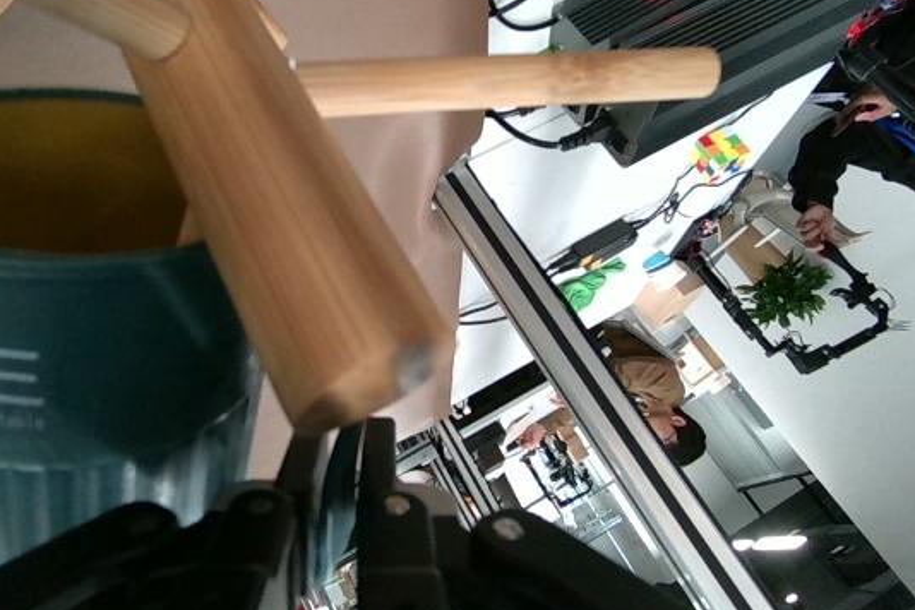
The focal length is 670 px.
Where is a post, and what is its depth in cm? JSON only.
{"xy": [245, 204], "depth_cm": 8.9}
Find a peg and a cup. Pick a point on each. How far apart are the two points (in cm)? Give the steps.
Peg: pixel (520, 81), depth ≈ 14.8 cm
Cup: pixel (23, 358), depth ≈ 10.1 cm
Difference in the image plane ≈ 10.0 cm
Depth difference = 14.8 - 10.1 = 4.7 cm
Total distance = sqrt(difference in the image plane^2 + depth difference^2) = sqrt(10.0^2 + 4.7^2) = 11.0 cm
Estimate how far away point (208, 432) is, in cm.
12.4
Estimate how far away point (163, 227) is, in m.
0.151
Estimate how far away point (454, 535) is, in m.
0.117
